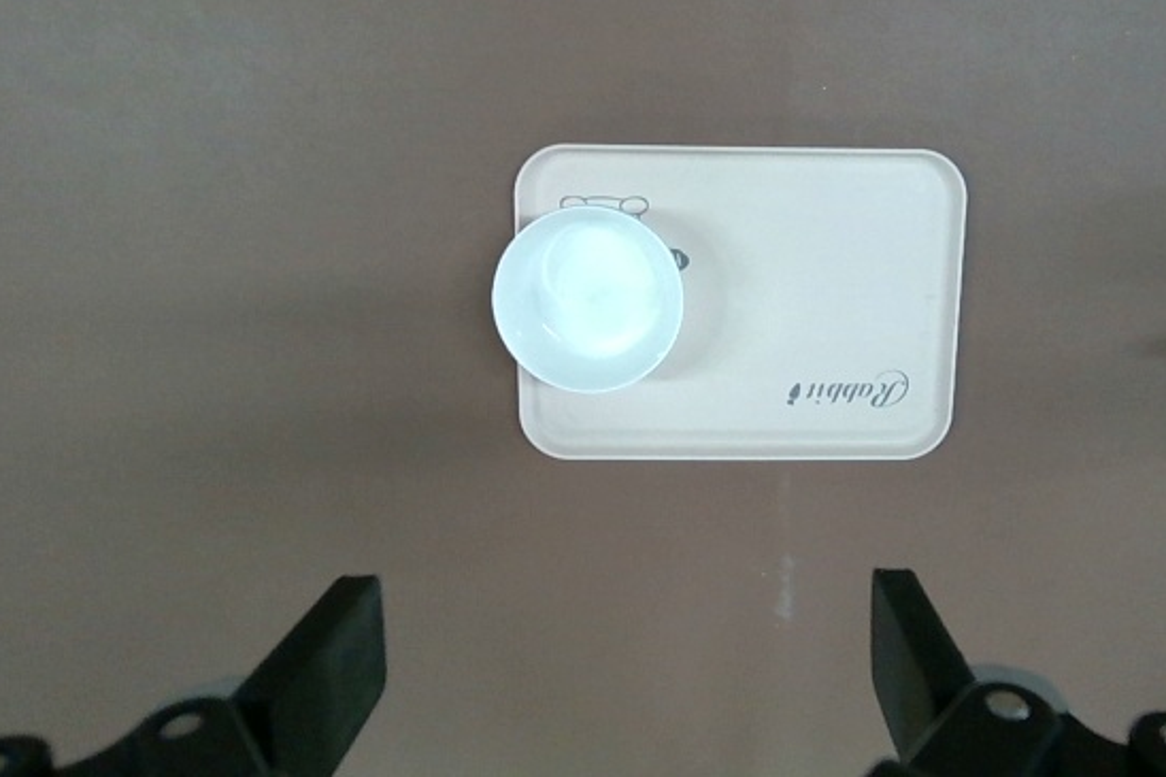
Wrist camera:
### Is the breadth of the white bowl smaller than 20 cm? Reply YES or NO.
YES.

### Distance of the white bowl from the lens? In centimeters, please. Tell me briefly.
Somewhere near 54.9 cm.

